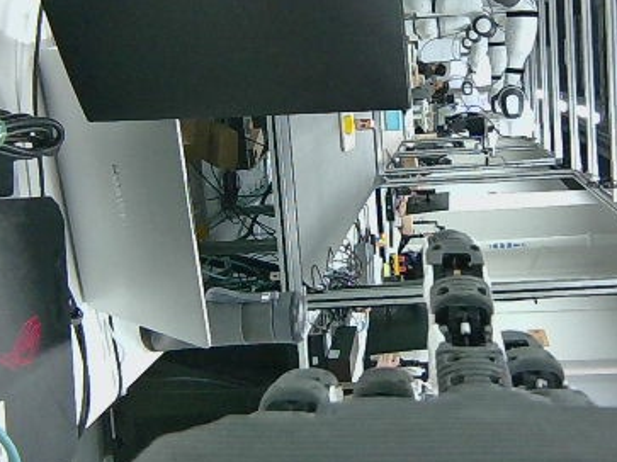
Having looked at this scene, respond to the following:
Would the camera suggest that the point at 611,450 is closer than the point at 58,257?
Yes

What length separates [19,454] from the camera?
0.715 m

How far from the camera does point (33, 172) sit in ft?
2.803

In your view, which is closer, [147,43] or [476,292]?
[476,292]

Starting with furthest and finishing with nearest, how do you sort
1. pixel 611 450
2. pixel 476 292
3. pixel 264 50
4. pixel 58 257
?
1. pixel 58 257
2. pixel 264 50
3. pixel 476 292
4. pixel 611 450

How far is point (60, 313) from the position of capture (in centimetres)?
81.0

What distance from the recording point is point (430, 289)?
9.21 inches

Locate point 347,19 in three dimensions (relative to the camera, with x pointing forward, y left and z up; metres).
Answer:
(0.659, -0.033, 0.179)

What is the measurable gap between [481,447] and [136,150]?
2.605ft

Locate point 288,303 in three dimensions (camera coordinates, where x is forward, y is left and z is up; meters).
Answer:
(1.193, 0.029, -0.107)

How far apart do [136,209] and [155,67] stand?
193mm

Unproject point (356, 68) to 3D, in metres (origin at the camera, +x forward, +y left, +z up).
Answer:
(0.683, -0.041, 0.142)

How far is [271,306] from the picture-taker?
1.192m

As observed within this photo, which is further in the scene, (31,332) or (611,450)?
(31,332)

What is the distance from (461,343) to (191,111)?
22.52 inches

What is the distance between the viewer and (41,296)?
776mm

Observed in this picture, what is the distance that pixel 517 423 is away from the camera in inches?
3.79

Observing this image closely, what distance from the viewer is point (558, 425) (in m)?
0.097

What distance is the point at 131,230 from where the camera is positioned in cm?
87.4

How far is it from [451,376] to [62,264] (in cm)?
68.0

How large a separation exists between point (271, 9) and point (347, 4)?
0.066 meters

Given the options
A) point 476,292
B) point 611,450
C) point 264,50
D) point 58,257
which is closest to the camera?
point 611,450

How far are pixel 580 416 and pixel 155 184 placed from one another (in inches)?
30.27
